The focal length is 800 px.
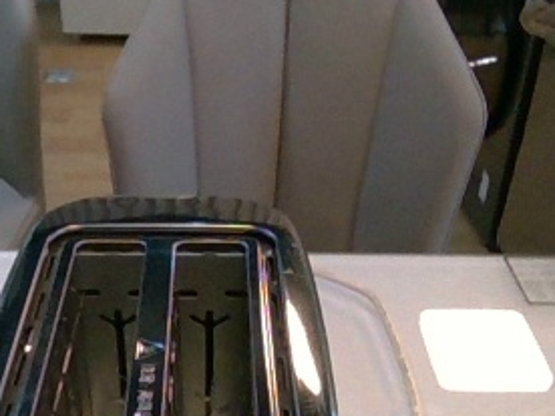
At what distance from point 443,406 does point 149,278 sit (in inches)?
11.90

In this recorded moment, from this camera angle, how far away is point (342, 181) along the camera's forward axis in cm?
119.2

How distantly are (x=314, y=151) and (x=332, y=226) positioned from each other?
0.393 feet

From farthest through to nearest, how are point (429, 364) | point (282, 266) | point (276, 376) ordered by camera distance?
point (429, 364)
point (282, 266)
point (276, 376)

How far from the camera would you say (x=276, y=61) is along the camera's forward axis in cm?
114.9

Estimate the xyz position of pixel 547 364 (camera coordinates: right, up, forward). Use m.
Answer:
(0.213, -0.126, 0.664)

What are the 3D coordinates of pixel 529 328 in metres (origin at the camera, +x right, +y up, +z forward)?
(0.210, -0.103, 0.704)

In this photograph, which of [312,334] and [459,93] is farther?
[459,93]

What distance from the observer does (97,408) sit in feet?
1.472

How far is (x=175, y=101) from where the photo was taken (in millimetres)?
1111

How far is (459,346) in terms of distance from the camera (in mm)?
675

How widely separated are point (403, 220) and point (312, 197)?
0.139 meters

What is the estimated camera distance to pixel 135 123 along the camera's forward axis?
3.471ft

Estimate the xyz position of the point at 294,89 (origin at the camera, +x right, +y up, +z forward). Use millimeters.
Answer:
(21, 167, 1162)

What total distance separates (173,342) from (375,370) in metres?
0.309

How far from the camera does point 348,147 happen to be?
1173 millimetres

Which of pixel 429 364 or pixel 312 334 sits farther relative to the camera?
pixel 429 364

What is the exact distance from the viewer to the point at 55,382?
348 mm

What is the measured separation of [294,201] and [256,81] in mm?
195

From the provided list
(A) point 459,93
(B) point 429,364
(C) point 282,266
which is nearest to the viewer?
(C) point 282,266

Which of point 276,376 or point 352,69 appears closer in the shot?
point 276,376

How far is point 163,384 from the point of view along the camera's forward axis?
1.085 ft

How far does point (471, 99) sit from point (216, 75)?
1.114 feet
